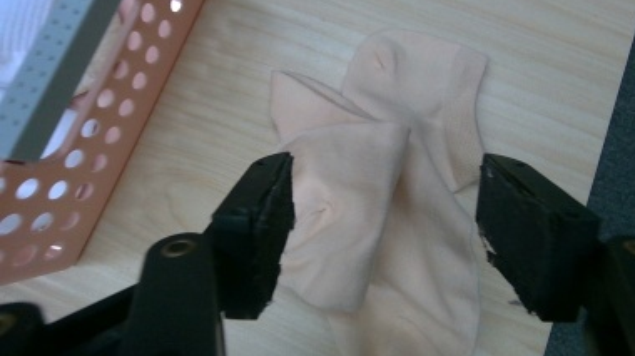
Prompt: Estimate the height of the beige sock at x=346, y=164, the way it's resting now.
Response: Approximately 2.6 centimetres.

